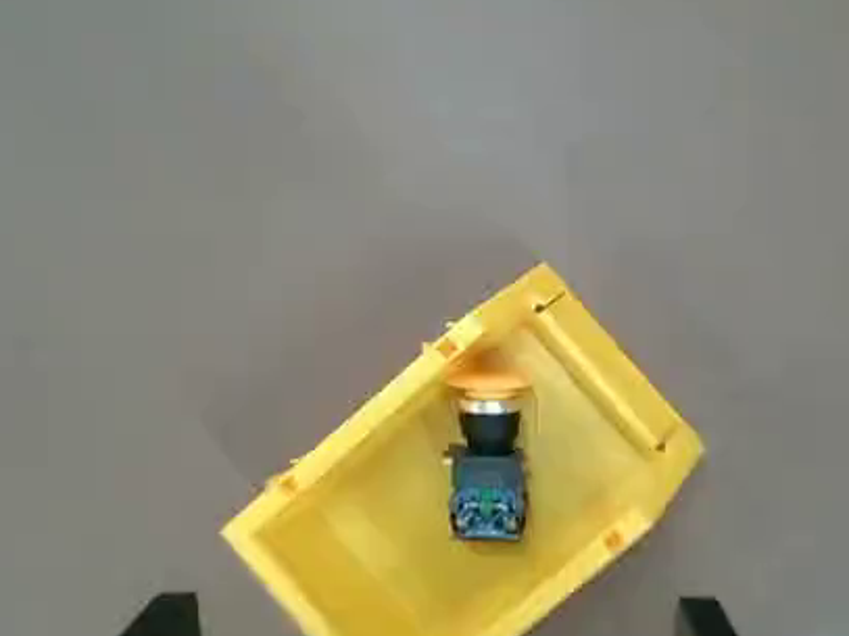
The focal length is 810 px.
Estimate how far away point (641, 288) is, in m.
0.402
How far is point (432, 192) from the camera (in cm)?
41.1
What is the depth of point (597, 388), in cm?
36.6
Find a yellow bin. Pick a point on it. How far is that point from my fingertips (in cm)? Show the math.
Where the fingertips would meet: pixel (442, 607), depth ≈ 15.6 cm
Yellow bin: pixel (405, 605), depth ≈ 40.7 cm
Forward = object depth - fingertip depth = 40.7 - 15.6 = 25.1 cm
Right of the fingertips ≈ -3.2 cm
Down from the fingertips ≈ 8.1 cm
Total distance = √(forward² + right² + down²) = √(25.1² + (-3.2)² + 8.1²) = 26.6 cm
